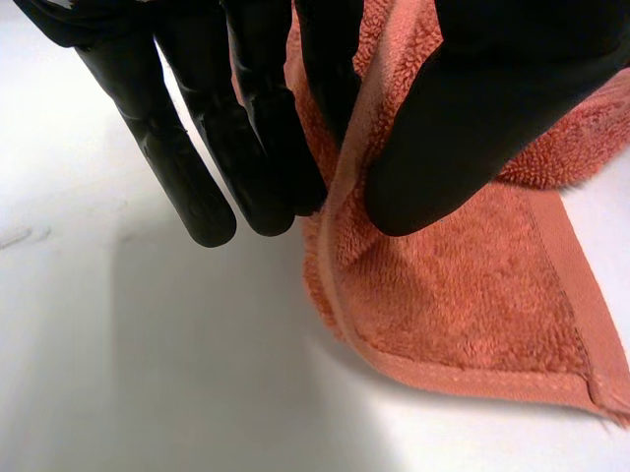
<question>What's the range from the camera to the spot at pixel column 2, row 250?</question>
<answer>Depth: 22.4 cm.</answer>
